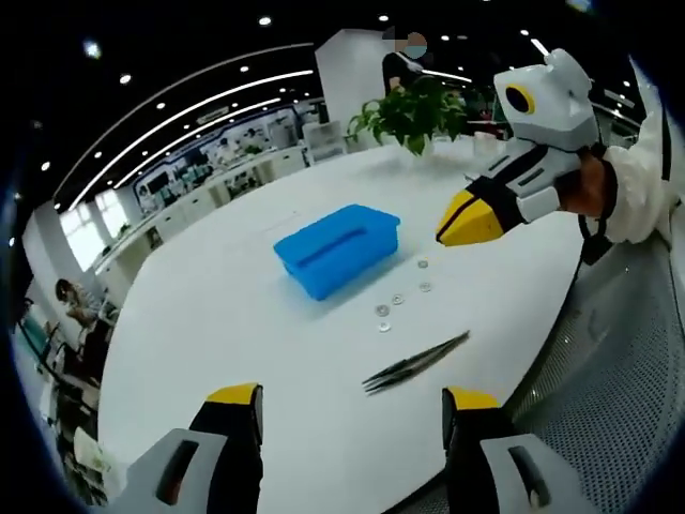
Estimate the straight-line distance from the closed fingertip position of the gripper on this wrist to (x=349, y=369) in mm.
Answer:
108

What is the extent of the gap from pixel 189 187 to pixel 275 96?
110.97 inches

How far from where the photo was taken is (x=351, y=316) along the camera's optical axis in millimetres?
271

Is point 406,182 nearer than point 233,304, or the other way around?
point 233,304

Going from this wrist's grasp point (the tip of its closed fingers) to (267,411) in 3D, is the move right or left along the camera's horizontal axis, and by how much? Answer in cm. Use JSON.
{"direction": "left", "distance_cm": 9.6}

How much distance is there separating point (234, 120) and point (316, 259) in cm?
547.2

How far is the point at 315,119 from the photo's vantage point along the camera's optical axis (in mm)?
4330

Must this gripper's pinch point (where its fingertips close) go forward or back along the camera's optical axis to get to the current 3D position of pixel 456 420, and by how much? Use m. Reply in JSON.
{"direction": "back", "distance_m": 0.039}

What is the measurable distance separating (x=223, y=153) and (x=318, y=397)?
5470 millimetres

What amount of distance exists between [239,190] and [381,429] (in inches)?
179.49

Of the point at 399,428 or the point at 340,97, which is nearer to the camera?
the point at 399,428

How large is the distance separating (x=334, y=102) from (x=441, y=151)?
303.8cm

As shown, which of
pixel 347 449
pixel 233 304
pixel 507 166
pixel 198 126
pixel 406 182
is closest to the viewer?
pixel 507 166

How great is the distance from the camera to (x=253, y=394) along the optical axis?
0.087m

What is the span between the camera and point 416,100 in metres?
0.498

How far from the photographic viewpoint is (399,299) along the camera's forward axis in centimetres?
27.6

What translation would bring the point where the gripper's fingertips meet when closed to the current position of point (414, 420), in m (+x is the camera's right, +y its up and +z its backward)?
(0.047, -0.065, -0.050)

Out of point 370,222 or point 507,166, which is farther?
point 370,222

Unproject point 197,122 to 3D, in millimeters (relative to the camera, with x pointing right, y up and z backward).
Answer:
(-3568, 3508, -3194)

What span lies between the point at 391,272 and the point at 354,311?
81 mm

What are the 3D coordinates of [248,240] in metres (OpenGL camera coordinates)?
(-0.262, 0.094, -0.502)

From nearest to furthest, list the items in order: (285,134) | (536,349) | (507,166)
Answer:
(507,166), (536,349), (285,134)

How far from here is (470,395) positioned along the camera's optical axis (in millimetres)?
90

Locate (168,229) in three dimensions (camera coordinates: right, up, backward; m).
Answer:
(-2.138, 0.561, -1.869)

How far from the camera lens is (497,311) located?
0.752 feet

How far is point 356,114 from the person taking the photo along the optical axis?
8.772 ft

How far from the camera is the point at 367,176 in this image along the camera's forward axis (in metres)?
0.703
